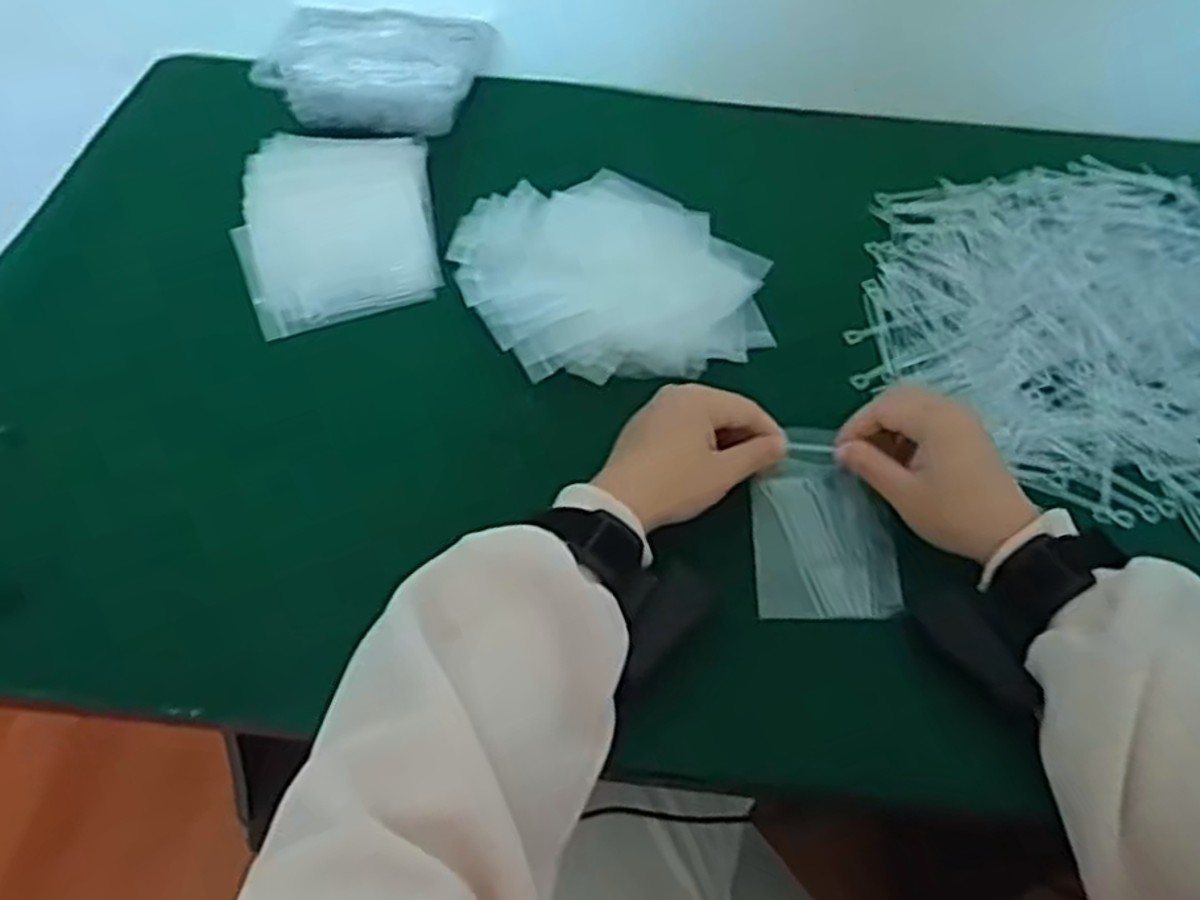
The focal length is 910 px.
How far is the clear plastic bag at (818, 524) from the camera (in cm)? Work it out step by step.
Endpoints: (821, 429), (821, 620)
Real size: about 11.1 cm
Size in the image = 620 - 429 = 191 px
Distance = focal length * real size / size in the image = 910 * 11.1 / 191 = 52.9 cm
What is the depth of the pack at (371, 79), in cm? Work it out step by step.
Endpoints: (255, 62), (477, 76)
Real size: about 19.3 cm
Size in the image = sqrt((477 - 255)^2 + (76 - 62)^2) = 222 px
Distance = focal length * real size / size in the image = 910 * 19.3 / 222 = 79.1 cm
